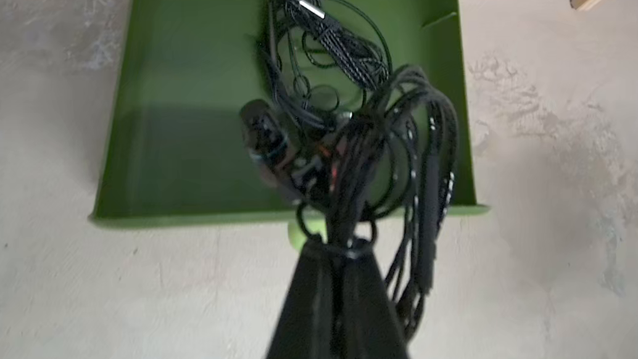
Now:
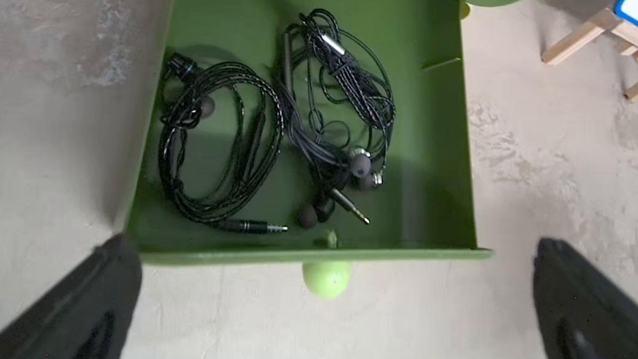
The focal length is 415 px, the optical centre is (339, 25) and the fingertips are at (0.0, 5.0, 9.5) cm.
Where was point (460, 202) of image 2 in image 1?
[459, 158]
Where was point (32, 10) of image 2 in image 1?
[22, 5]
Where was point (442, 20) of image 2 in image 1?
out of view
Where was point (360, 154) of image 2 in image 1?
[347, 117]
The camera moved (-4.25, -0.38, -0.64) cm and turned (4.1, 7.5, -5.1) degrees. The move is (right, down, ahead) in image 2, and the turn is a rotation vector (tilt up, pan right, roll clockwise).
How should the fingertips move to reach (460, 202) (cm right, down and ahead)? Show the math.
Match in image 1: (459, 158)
Lens distortion: small
Without the rotation = (459, 158) rotated by (-4.1, -7.5, 5.1) degrees = (391, 195)
Disparity in x = 391 - 460 = -69 px
Pixels from centre = 391 - 339 = 52 px
Depth = (focal length * move right - pixels from centre * move ahead) / disparity = (415 * (-4.25) - 52 * (-0.64)) / (-69) = (-1763.75 - (-33.28)) / (-69) = -1730.47 / (-69) = 25.1 cm
Right of the camera ~ 7.4 cm
Down from the camera ~ 10.0 cm
Offset = (right, down, depth) - fingertips = (7.4, 10.0, 25.1) - (0.0, 5.0, 9.5) = (7.4, 5.0, 15.6) cm
Is that point where the fingertips would close? no
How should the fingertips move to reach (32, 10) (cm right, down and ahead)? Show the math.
Match in image 1: (22, 5)
Lens distortion: small
Without the rotation = (22, 5) rotated by (-4.1, -7.5, 5.1) degrees = (-71, 0)
Disparity in x = -71 - 32 = -103 px
Pixels from centre = -71 - 339 = -410 px
Depth = (focal length * move right - pixels from centre * move ahead) / disparity = (415 * (-4.25) - (-410) * (-0.64)) / (-103) = (-1763.75 - 262.4) / (-103) = -2026.15 / (-103) = 19.7 cm
Right of the camera = (x - centre x) * depth / focal length = (32 - 339) * 19.7 / 415 = -14.6 cm
Down from the camera = (y - centre y) * depth / focal length = (10 - 25) * 19.7 / 415 = -0.7 cm
Offset = (right, down, depth) - fingertips = (-14.6, -0.7, 19.7) - (0.0, 5.0, 9.5) = (-14.6, -5.7, 10.2) cm
Is that point where the fingertips would close? no
